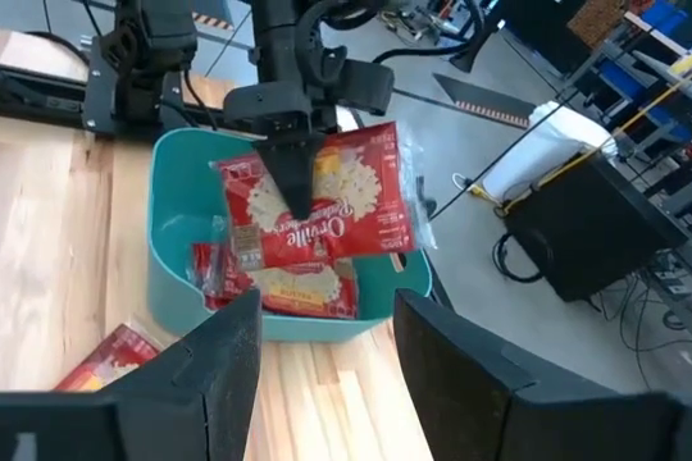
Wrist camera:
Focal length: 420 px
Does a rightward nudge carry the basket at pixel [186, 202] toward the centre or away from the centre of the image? toward the centre
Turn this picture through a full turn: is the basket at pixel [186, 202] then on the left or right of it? left
